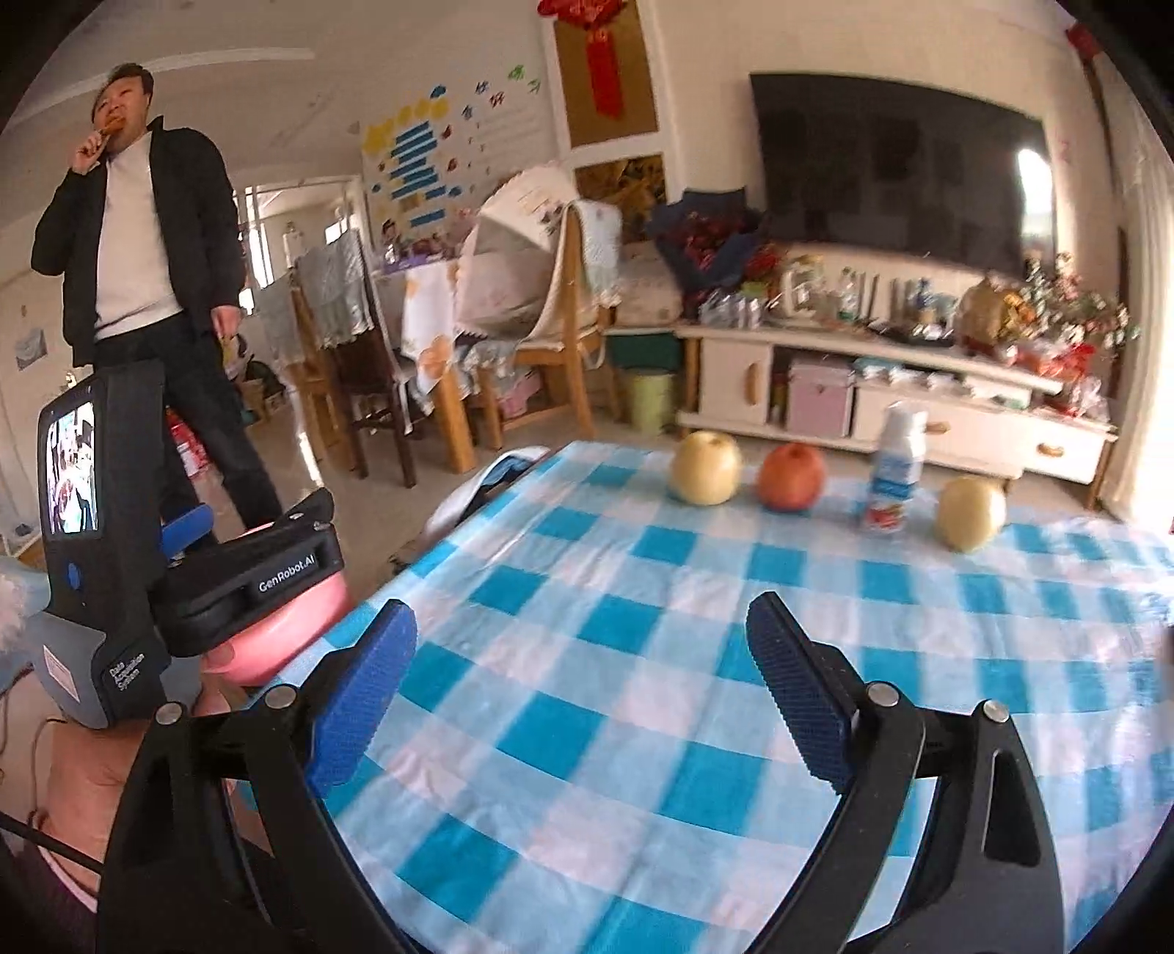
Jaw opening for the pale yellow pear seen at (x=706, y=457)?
7.7cm
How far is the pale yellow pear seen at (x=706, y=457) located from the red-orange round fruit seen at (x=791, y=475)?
9.2cm
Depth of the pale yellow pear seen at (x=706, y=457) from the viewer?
45.3cm
